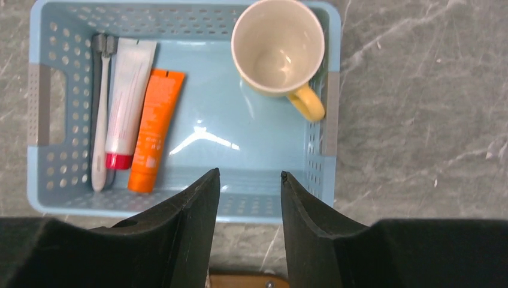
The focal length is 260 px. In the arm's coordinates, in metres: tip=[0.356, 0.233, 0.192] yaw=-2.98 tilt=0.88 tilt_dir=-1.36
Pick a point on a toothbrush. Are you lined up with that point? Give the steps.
Toothbrush: at (99, 120)
Spot straight below the gripper: (263, 158)
Gap right in the image ≈ -0.196 m
Gap up in the image ≈ 0.046 m
Image right, in the arm's axes = (cos(yaw), sin(yaw)) = (cos(-2.98), sin(-2.98)) = (-0.987, -0.161)
Image up, in the arm's axes = (-sin(yaw), cos(yaw)) = (0.161, -0.987)
Move = gap right × image right + gap up × image up = -0.196 × (-0.987, -0.161) + 0.046 × (0.161, -0.987) = (0.201, -0.014) m
Target = tip + move = (0.356, 0.233) + (0.201, -0.014) = (0.557, 0.219) m
Length of the move = √(0.201² + (-0.014)²) = 0.201 m
Lined up (within 0.02 m)? 0.201 ≥ 0.02, so no
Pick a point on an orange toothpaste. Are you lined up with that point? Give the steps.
Orange toothpaste: at (157, 128)
Spot straight below the gripper: (263, 158)
Gap right in the image ≈ -0.123 m
Gap up in the image ≈ 0.036 m
Image right, in the arm's axes = (cos(yaw), sin(yaw)) = (cos(-2.98), sin(-2.98)) = (-0.987, -0.161)
Image up, in the arm's axes = (-sin(yaw), cos(yaw)) = (0.161, -0.987)
Move = gap right × image right + gap up × image up = -0.123 × (-0.987, -0.161) + 0.036 × (0.161, -0.987) = (0.127, -0.016) m
Target = tip + move = (0.356, 0.233) + (0.127, -0.016) = (0.483, 0.217) m
Length of the move = √(0.127² + (-0.016)²) = 0.128 m
Lined up (within 0.02 m)? 0.128 ≥ 0.02, so no
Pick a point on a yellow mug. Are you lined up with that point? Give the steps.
Yellow mug: at (278, 48)
Spot straight below the gripper: (263, 158)
Gap right in the image ≈ 0.019 m
Gap up in the image ≈ 0.132 m
Image right, in the arm's axes = (cos(yaw), sin(yaw)) = (cos(-2.98), sin(-2.98)) = (-0.987, -0.161)
Image up, in the arm's axes = (-sin(yaw), cos(yaw)) = (0.161, -0.987)
Move = gap right × image right + gap up × image up = 0.019 × (-0.987, -0.161) + 0.132 × (0.161, -0.987) = (0.002, -0.133) m
Target = tip + move = (0.356, 0.233) + (0.002, -0.133) = (0.358, 0.100) m
Length of the move = √(0.002² + (-0.133)²) = 0.133 m
Lined up (within 0.02 m)? 0.133 ≥ 0.02, so no
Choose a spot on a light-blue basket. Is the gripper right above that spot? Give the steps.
Light-blue basket: at (72, 201)
Spot straight below the gripper: (263, 158)
Gap right in the image ≈ -0.201 m
Gap up in the image ≈ -0.043 m
Image right, in the arm's axes = (cos(yaw), sin(yaw)) = (cos(-2.98), sin(-2.98)) = (-0.987, -0.161)
Image up, in the arm's axes = (-sin(yaw), cos(yaw)) = (0.161, -0.987)
Move = gap right × image right + gap up × image up = -0.201 × (-0.987, -0.161) + (-0.043) × (0.161, -0.987) = (0.191, 0.075) m
Target = tip + move = (0.356, 0.233) + (0.191, 0.075) = (0.547, 0.308) m
Length of the move = √(0.191² + 0.075²) = 0.205 m
Lined up (within 0.02 m)? 0.205 ≥ 0.02, so no
